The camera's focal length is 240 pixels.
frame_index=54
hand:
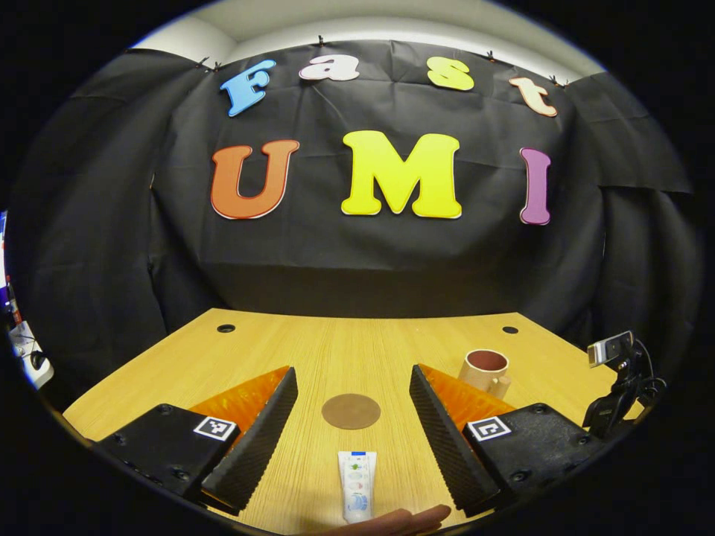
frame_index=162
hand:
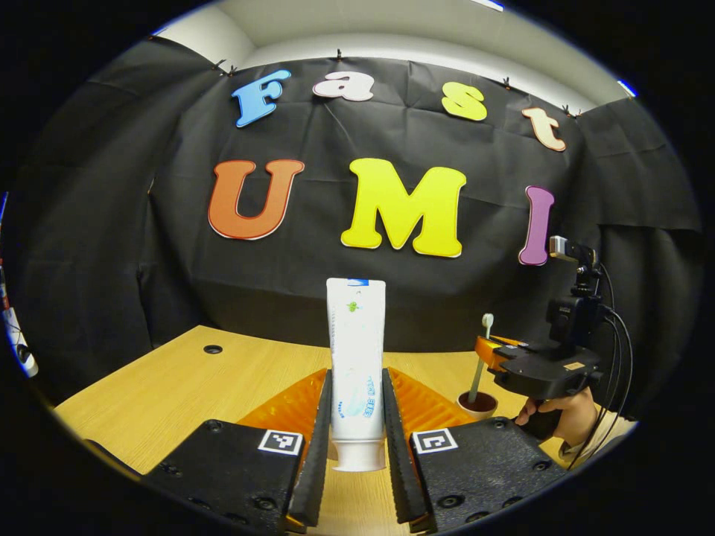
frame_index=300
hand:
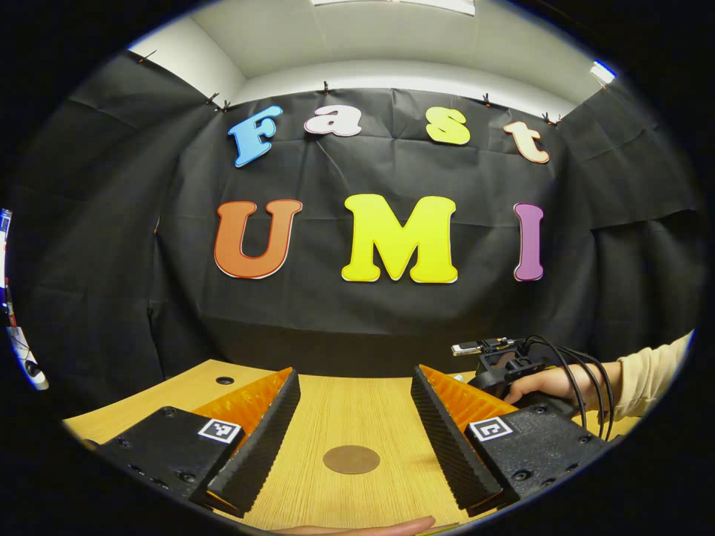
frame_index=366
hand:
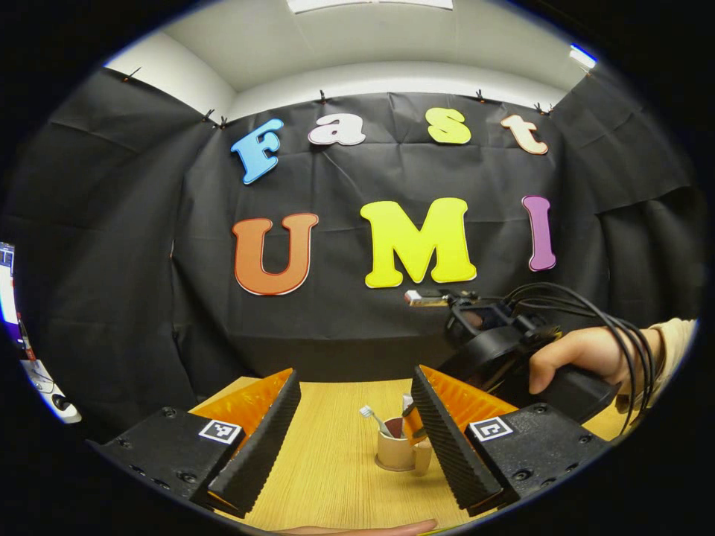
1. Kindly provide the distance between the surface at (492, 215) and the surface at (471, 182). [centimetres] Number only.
14.9
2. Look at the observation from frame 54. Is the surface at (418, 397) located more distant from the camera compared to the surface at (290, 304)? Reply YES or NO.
NO
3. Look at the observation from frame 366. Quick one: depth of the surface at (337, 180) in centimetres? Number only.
72.9
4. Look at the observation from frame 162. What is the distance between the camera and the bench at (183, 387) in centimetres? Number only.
30.8
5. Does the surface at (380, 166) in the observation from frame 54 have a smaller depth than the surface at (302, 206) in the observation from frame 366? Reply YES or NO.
YES
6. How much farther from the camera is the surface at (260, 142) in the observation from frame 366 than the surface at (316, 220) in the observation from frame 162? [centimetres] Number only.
14.0
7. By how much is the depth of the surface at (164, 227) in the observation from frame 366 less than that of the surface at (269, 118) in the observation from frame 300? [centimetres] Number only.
15.5
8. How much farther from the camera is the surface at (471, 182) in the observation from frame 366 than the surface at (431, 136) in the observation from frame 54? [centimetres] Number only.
13.0
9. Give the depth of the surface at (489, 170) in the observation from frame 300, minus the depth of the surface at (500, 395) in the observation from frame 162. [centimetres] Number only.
30.9
